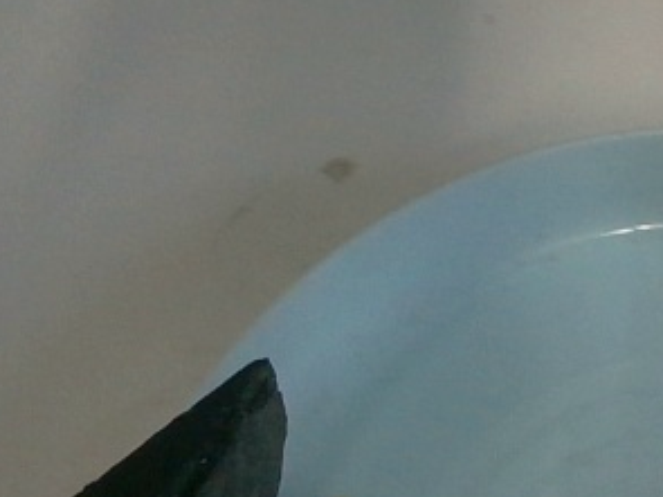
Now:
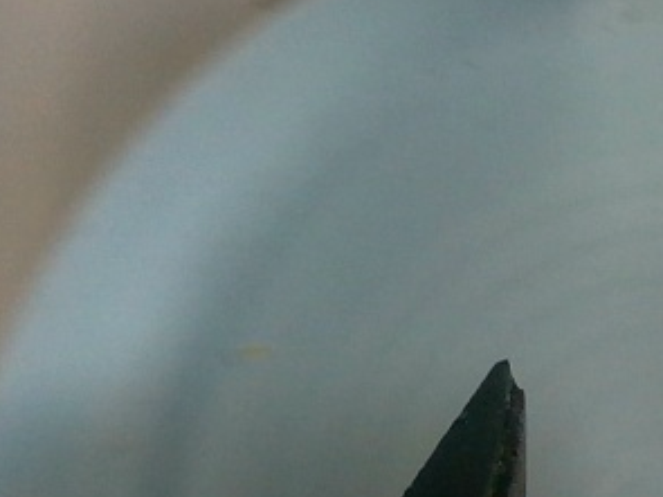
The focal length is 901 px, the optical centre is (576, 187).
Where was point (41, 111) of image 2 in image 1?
[9, 209]
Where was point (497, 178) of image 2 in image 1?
[461, 319]
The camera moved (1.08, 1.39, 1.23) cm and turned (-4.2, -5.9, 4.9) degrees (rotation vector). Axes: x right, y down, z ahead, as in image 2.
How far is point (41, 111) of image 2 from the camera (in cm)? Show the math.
Same point in image 1: (9, 209)
Lens distortion: small
With the camera's turn undone = (9, 209) rotated by (4.2, 5.9, -4.9) degrees = (132, 185)
Shift in x = 132 − 41 = 91 px
Pixels from centre = 132 − 576 = -444 px
Depth = (focal length × move right − pixels from centre × move ahead) ÷ shift = (901 × 1.08 − (-444) × 1.23) ÷ 91 = (973.08 − (-546.12)) ÷ 91 = 1519.2 ÷ 91 = 16.7 cm
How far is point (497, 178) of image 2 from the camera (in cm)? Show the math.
Same point in image 1: (461, 319)
Lens distortion: small
With the camera's turn undone = (461, 319) rotated by (4.2, 5.9, -4.9) degrees = (564, 257)
Shift in y = 257 − 178 = 79 px
Pixels from centre = 257 − 187 = 70 px
Depth = (focal length × move down − pixels from centre × move ahead) ÷ shift = (901 × 1.39 − 70 × 1.23) ÷ 79 = (1252.39 − 86.1) ÷ 79 = 1166.29 ÷ 79 = 14.8 cm
